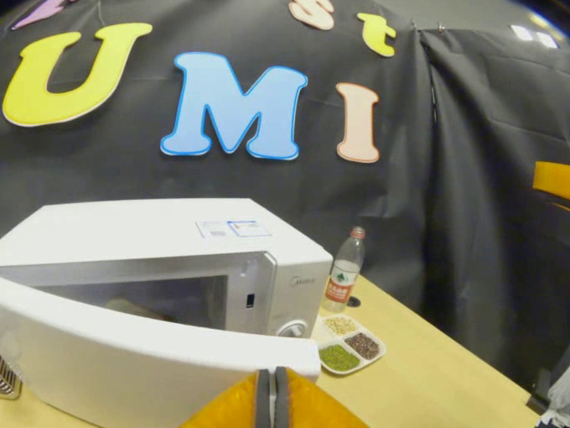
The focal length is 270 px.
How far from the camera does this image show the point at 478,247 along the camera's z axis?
788 millimetres

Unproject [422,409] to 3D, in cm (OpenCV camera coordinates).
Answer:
(25.0, 36.2, 29.5)

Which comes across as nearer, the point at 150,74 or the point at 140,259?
the point at 140,259

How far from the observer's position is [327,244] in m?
0.814

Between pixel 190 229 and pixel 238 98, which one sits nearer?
pixel 190 229

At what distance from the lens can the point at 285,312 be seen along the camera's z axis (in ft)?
0.972

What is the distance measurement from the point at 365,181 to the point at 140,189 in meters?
0.657

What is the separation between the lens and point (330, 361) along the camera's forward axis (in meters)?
0.406

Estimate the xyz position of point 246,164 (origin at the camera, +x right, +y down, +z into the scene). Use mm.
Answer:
(-94, -142, 651)

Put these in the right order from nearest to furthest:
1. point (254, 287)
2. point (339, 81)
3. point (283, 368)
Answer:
point (283, 368)
point (254, 287)
point (339, 81)

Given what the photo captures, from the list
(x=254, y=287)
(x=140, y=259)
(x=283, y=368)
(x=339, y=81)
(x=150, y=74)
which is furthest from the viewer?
(x=339, y=81)

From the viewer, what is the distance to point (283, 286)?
0.923ft

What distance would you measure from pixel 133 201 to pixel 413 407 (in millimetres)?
645

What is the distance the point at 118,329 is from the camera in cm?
12.4

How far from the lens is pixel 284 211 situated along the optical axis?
0.736 meters

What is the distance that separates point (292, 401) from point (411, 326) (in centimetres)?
59.9

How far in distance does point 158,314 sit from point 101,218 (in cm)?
20.5

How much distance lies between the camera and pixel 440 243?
889mm

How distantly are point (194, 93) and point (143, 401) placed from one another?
63.8cm

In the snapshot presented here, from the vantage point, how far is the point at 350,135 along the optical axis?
779 mm

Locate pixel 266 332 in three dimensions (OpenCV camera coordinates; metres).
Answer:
(-0.021, 0.163, 0.296)

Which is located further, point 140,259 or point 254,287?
point 254,287

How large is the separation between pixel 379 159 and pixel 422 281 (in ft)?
1.893
